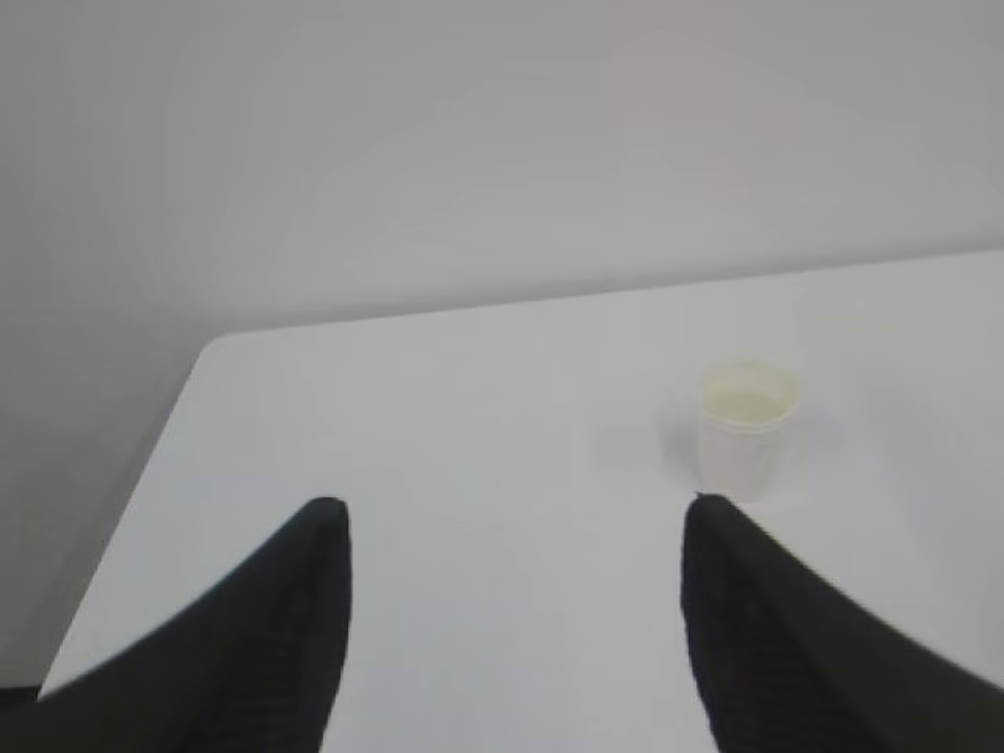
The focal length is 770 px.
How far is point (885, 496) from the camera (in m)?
0.54
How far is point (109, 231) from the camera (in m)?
0.72
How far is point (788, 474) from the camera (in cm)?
55.9
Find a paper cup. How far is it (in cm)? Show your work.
Pixel: (750, 399)
Endpoints: (701, 417), (785, 442)
Span in the image = √((785 − 701)² + (442 − 417)²) = 88 px
Physical span ≈ 5.6 cm
Depth = focal length × physical span ÷ span in the image = 770 × 5.6 ÷ 88 = 49.0 cm
